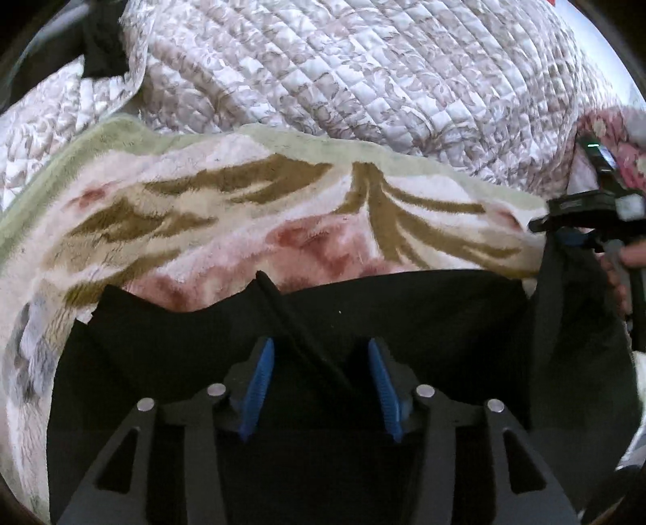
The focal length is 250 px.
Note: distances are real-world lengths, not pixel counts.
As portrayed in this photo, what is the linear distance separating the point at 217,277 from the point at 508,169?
49.5 centimetres

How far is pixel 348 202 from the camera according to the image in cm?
21.7

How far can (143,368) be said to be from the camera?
10.2 cm

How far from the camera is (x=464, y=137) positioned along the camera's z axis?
294 millimetres

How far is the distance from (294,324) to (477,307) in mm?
120

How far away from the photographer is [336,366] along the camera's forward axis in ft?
0.374

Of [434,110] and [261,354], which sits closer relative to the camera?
[261,354]

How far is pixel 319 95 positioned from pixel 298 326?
313 mm

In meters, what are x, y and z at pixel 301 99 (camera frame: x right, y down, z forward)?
(-0.023, -0.246, 0.278)

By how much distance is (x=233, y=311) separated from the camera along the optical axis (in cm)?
13.4

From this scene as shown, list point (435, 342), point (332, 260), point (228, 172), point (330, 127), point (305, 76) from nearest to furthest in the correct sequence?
point (435, 342), point (332, 260), point (228, 172), point (305, 76), point (330, 127)

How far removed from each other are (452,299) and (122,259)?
0.224 meters

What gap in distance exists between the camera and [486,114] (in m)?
0.254

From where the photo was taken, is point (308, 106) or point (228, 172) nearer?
point (228, 172)

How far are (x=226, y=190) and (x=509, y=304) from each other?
0.811 feet

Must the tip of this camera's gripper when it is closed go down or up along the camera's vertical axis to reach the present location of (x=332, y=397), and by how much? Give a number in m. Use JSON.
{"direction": "down", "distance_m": 0.022}

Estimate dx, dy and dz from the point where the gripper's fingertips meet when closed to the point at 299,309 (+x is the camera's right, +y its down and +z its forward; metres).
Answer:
(-0.010, -0.017, 0.003)

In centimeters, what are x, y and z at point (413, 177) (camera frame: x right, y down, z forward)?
(11.2, -11.7, 26.1)

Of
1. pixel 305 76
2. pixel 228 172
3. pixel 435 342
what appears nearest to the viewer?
pixel 435 342

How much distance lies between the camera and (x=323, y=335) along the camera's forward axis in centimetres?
12.6

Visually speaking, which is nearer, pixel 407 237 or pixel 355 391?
pixel 355 391

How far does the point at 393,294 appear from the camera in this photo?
144 millimetres

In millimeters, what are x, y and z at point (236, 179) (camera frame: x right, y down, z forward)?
(-76, -90, 207)

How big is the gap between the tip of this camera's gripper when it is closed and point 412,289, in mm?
67

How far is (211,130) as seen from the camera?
1.014 feet

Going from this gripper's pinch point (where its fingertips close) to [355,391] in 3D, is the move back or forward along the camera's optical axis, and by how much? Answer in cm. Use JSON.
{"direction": "back", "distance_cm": 2.3}

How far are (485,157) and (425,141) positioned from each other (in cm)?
12.9
